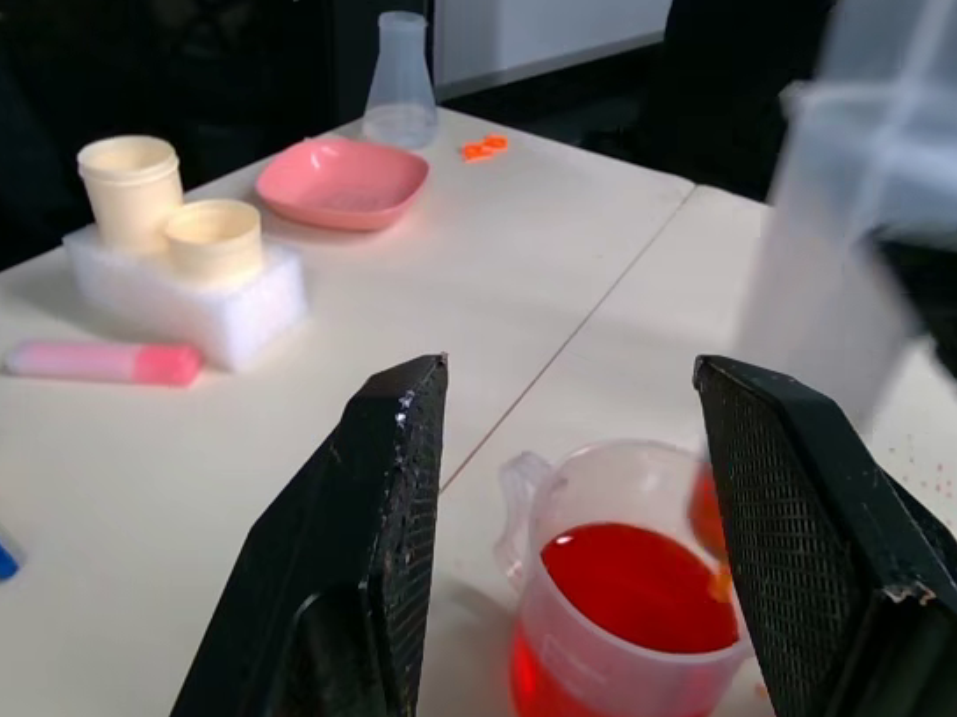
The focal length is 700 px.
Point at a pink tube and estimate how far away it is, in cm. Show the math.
Location: (106, 362)
Edge pixels: (4, 361), (202, 367)
Size in the image = √((202 − 4)² + (367 − 361)²) = 198 px
Physical size ≈ 12.0 cm
Depth = focal length × physical size ÷ size in the image = 700 × 12.0 ÷ 198 = 42.4 cm
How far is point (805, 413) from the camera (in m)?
0.075
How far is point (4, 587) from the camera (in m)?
0.311
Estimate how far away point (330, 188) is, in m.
0.647
